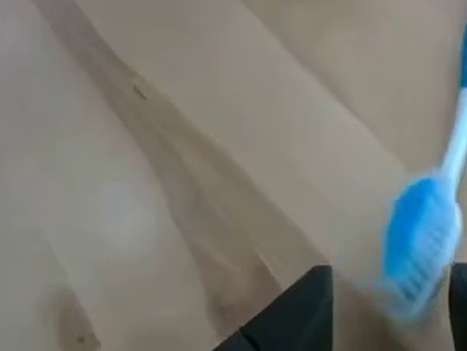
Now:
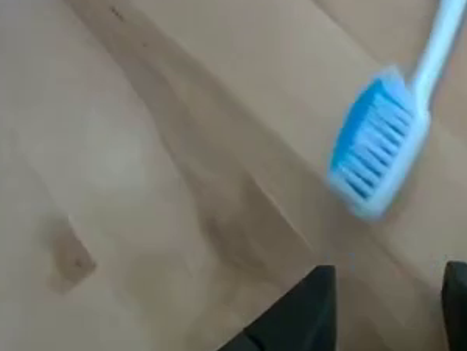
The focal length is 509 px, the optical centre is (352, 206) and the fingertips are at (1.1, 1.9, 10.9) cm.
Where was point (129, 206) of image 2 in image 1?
[138, 283]
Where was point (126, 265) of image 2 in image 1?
[131, 344]
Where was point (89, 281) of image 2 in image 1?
out of view
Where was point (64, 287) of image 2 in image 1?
out of view
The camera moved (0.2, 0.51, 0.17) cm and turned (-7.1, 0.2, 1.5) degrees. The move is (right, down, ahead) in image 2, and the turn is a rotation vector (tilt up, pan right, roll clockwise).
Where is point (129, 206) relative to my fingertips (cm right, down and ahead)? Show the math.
Match in image 1: (138, 283)
Lens distortion: small
With the camera's turn undone = (138, 283) rotated by (7.1, -0.2, -1.5) degrees = (140, 225)
Shift in y = 225 - 206 = 19 px
Pixels from centre = 225 - 206 = 19 px
Depth = (focal length * move down - pixels from centre * move ahead) / shift = (509 * 0.51 - 19 * 0.17) / 19 = (259.59 - 3.23) / 19 = 256.36 / 19 = 13.5 cm
Right of the camera = (x - centre x) * depth / focal length = (129 - 352) * 13.5 / 509 = -5.9 cm
Down from the camera = (y - centre y) * depth / focal length = (206 - 206) * 13.5 / 509 = 0.0 cm
From the fingertips = (right, down, depth) - fingertips = (-5.9, 0.0, 13.5) - (1.1, 1.9, 10.9) = (-7.0, -1.9, 2.6) cm
If I closed now, would that point be between the fingertips? no
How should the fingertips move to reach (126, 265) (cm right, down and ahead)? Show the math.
Match in image 1: (131, 344)
Lens distortion: small
With the camera's turn undone = (131, 344) rotated by (7.1, -0.2, -1.5) degrees = (137, 284)
Shift in y = 284 - 265 = 19 px
Pixels from centre = 284 - 206 = 78 px
Depth = (focal length * move down - pixels from centre * move ahead) / shift = (509 * 0.51 - 78 * 0.17) / 19 = (259.59 - 13.26) / 19 = 246.33 / 19 = 13.0 cm
Right of the camera = (x - centre x) * depth / focal length = (126 - 352) * 13.0 / 509 = -5.8 cm
Down from the camera = (y - centre y) * depth / focal length = (265 - 206) * 13.0 / 509 = 1.5 cm
From the fingertips = (right, down, depth) - fingertips = (-5.8, 1.5, 13.0) - (1.1, 1.9, 10.9) = (-6.9, -0.4, 2.1) cm
If I closed now, would that point be between the fingertips? no
